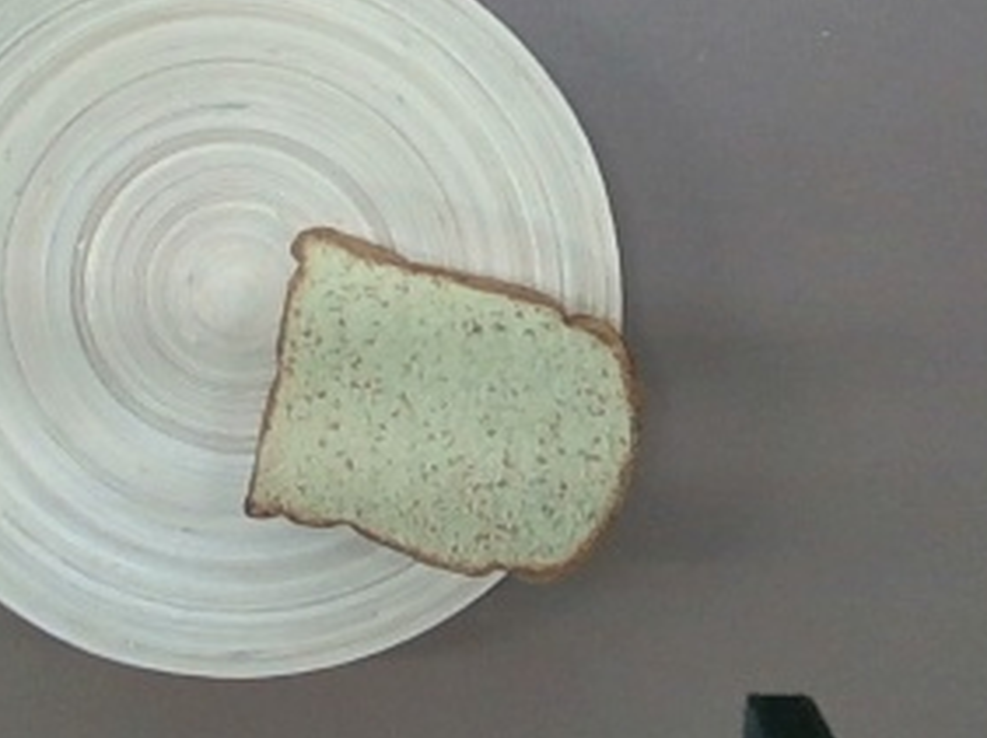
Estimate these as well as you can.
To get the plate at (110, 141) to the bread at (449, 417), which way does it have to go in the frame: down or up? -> down
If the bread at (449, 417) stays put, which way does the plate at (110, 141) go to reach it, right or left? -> right
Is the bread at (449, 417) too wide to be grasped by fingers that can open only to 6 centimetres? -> yes
